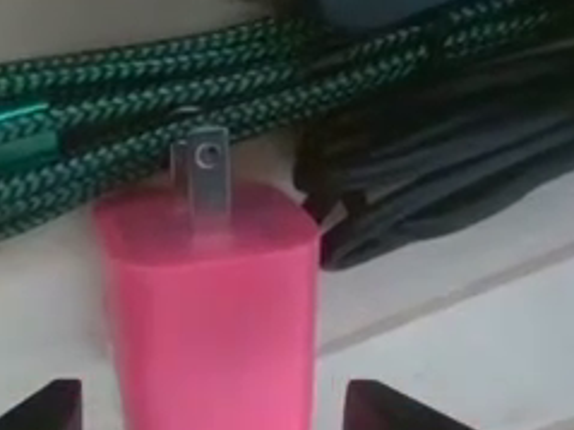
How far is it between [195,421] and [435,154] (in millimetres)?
56

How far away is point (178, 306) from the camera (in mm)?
115

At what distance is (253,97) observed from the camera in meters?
0.13

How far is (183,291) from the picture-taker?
11.4 centimetres

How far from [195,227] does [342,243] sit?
27 millimetres

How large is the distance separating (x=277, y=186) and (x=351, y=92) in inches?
0.95

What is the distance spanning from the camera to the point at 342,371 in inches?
6.70

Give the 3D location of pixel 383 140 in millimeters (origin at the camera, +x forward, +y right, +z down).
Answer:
(133, 15, -12)

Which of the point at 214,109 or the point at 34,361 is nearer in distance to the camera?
the point at 214,109

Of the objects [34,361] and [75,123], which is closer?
[75,123]

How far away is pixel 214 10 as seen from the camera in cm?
13.4

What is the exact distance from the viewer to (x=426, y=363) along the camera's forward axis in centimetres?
17.6

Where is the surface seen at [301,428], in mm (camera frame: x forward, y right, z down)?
(130, 2, 35)

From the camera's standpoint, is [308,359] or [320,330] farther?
[320,330]

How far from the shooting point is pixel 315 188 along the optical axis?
0.13m

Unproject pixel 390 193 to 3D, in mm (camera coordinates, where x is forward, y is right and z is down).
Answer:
(132, 16, -3)

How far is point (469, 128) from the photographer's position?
13.2 cm

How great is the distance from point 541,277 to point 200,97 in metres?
0.09

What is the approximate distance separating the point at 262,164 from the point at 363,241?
0.03 metres

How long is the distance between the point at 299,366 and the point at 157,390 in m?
0.02

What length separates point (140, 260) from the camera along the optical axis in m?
0.11
